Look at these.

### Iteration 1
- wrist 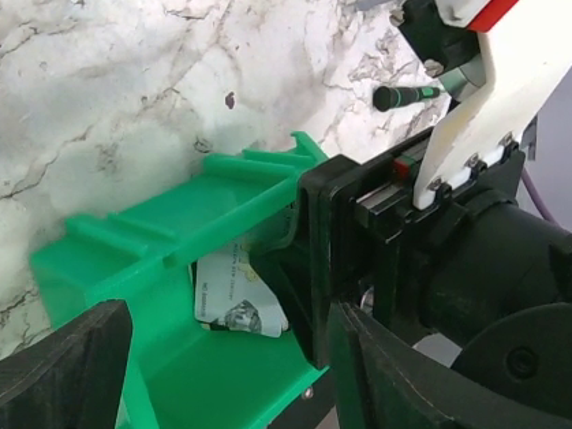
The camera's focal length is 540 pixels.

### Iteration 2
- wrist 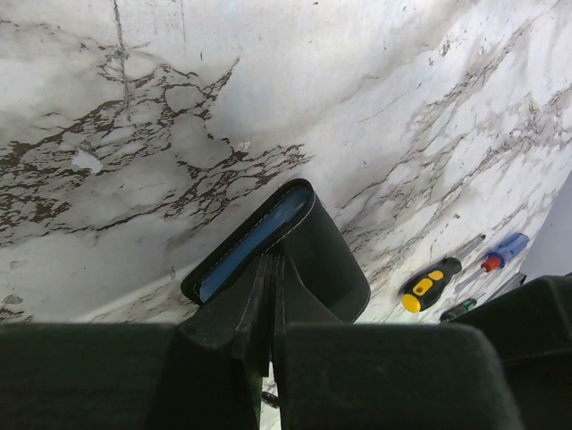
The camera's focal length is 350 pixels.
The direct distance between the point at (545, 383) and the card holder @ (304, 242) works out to 9.8 centimetres.
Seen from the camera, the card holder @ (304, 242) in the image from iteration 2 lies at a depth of 15.7 centimetres.
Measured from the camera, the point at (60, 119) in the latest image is 9.4 centimetres away.
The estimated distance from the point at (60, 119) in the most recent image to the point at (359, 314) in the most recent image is 18.0 centimetres.
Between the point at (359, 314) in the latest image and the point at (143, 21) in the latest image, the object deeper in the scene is the point at (359, 314) in the latest image.
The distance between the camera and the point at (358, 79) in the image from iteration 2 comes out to 15.9 centimetres.
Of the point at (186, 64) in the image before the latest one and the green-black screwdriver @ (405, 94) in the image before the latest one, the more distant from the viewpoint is the green-black screwdriver @ (405, 94) in the image before the latest one.
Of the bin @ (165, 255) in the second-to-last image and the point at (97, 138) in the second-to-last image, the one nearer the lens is the bin @ (165, 255) in the second-to-last image.
